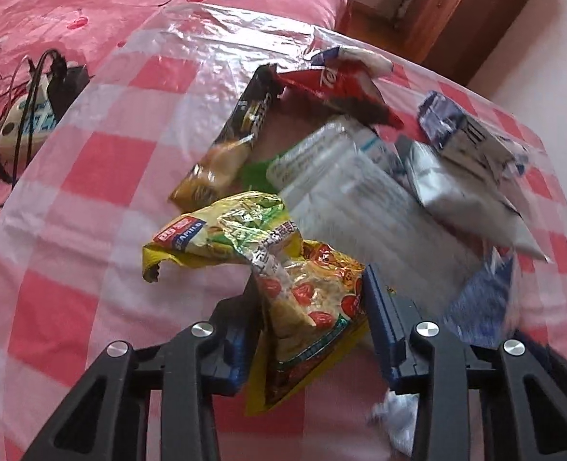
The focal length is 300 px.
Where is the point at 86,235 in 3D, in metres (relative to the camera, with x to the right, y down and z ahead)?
(-0.116, 0.006, 0.147)

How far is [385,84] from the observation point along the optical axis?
28.6 centimetres

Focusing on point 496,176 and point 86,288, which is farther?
point 496,176

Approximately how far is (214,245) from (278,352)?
4.1 centimetres

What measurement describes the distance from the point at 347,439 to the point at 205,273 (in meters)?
0.118

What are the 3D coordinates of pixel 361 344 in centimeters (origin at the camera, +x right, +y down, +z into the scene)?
(4.2, 6.5, 15.3)

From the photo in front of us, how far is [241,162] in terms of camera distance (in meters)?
0.181

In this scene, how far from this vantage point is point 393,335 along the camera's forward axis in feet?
0.247

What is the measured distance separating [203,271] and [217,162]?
6.4 cm

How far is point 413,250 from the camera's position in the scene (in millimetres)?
153

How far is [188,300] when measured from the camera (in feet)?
0.481

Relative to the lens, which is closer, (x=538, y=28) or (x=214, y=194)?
(x=214, y=194)

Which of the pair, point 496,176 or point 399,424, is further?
point 496,176

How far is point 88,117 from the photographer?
0.184 meters

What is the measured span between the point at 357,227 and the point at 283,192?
0.044 m

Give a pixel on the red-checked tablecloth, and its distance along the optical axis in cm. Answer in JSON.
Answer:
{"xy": [79, 174], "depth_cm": 16.2}

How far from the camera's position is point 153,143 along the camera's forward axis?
18.7 centimetres

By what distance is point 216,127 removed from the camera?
0.204 metres
